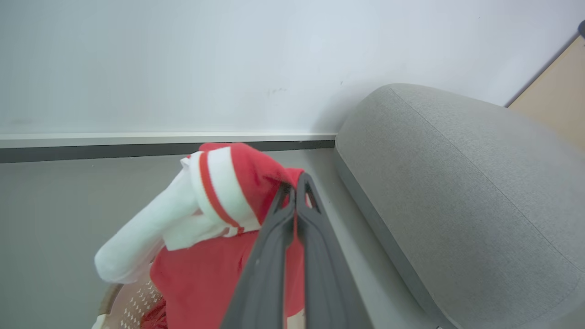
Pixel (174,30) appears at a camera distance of 0.365 metres.
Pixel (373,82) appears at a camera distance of 0.655 metres.
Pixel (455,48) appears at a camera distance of 0.685 metres.
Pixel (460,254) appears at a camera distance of 0.381 metres.
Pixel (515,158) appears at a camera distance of 0.401 metres.
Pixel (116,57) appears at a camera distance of 0.356 metres.
